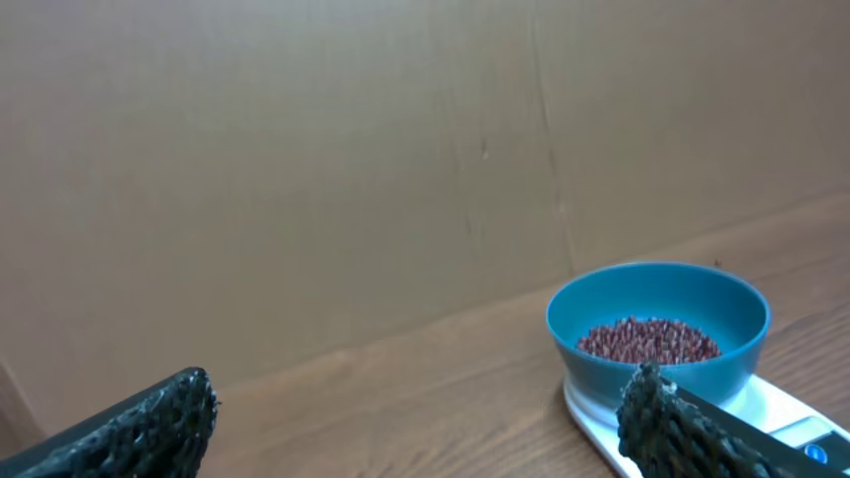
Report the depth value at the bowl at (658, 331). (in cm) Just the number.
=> 40.8
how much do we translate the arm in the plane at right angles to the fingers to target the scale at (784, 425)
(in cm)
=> right: 26.6; down: 19.1
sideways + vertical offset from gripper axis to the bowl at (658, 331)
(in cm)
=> right: 22.0; down: 18.5
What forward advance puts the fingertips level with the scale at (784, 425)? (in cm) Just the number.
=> 15.5
